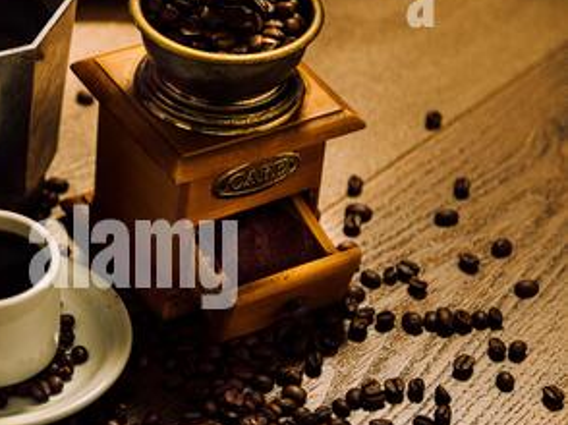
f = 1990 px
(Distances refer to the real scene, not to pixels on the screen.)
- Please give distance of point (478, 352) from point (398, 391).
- approx. 49 millimetres
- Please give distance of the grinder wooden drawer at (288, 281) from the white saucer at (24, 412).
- approx. 134 millimetres
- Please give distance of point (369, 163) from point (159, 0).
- approx. 185 millimetres
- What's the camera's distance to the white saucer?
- approx. 815 millimetres
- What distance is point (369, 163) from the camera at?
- approx. 971 millimetres
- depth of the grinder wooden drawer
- approx. 864 millimetres
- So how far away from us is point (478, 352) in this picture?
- approx. 881 millimetres
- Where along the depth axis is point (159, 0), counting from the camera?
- approx. 831 millimetres
